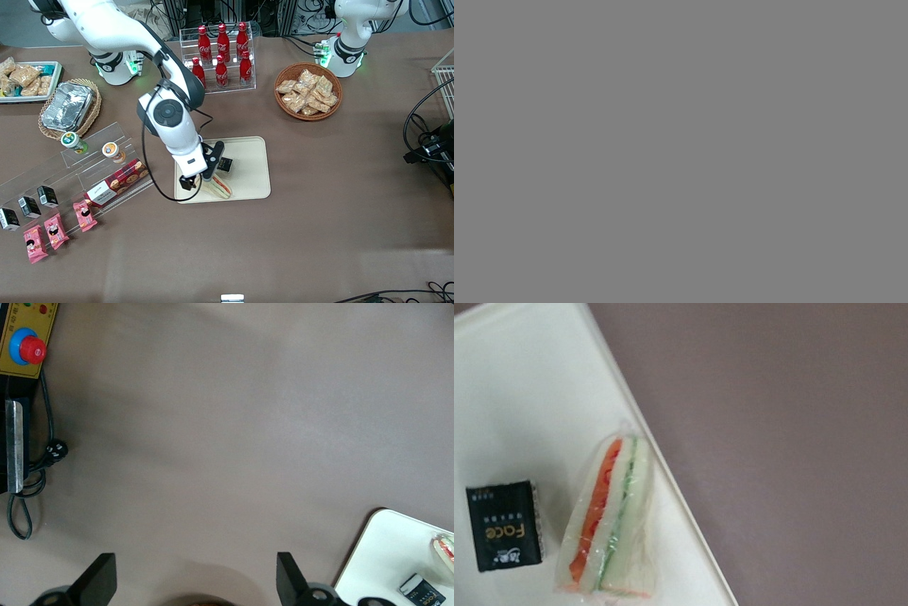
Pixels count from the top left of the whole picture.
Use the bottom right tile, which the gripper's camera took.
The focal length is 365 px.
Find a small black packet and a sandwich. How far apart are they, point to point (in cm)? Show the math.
Small black packet: pixel (503, 526), depth ~ 30.5 cm
Sandwich: pixel (611, 522), depth ~ 32.4 cm
Difference in the image plane ~ 8.8 cm
Depth difference = 32.4 - 30.5 = 1.9 cm
Straight-line distance = sqrt(difference in the image plane**2 + depth difference**2) = sqrt(8.8**2 + 1.9**2) = 9.0 cm
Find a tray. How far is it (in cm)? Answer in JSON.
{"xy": [476, 386], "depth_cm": 32.9}
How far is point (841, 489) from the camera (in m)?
0.361
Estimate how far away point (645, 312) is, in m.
0.343
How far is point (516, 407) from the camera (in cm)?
33.2
